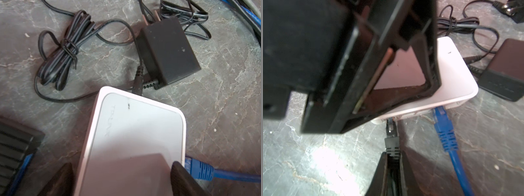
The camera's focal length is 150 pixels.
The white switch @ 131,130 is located 3 centimetres from the end effector's fingertips.
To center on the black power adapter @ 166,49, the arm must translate right.
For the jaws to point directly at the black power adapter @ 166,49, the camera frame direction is up.
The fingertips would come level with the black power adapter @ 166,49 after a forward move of 6 centimetres.
